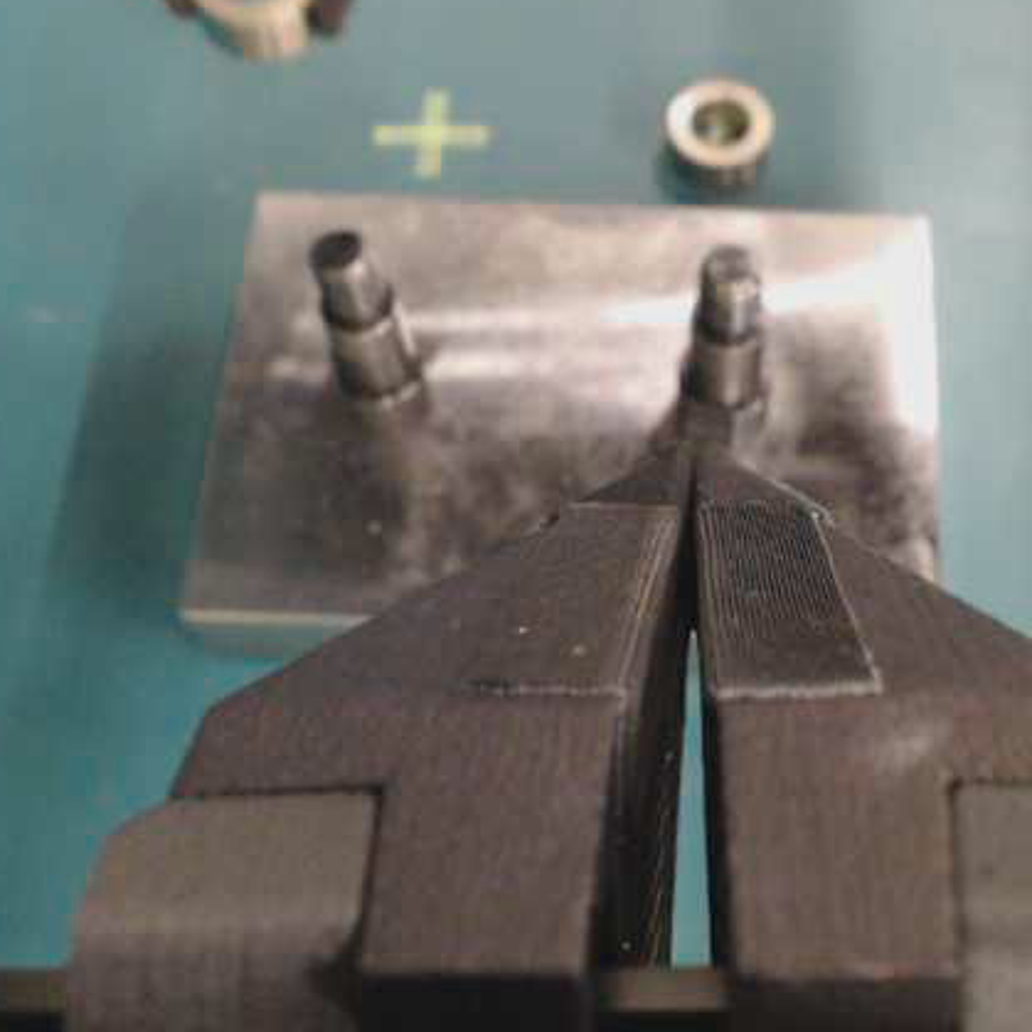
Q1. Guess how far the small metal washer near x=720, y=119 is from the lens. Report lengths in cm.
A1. 38.1

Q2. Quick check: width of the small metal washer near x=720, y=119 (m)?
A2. 0.027

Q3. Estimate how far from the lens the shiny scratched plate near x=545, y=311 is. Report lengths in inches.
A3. 13.2

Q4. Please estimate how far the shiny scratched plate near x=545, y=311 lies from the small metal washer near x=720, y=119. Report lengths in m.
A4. 0.077

